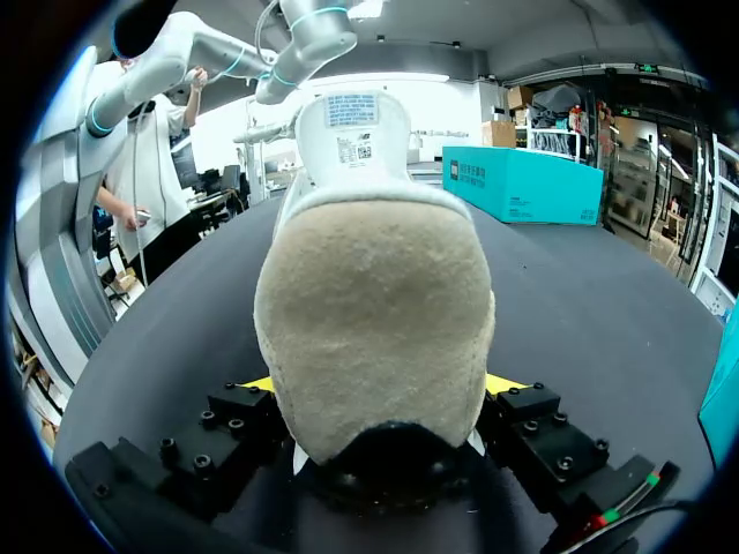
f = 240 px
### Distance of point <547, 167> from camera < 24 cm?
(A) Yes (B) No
B

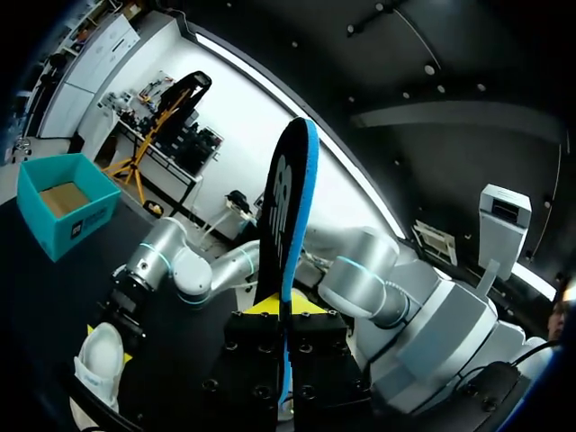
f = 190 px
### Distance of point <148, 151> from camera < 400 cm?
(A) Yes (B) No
A

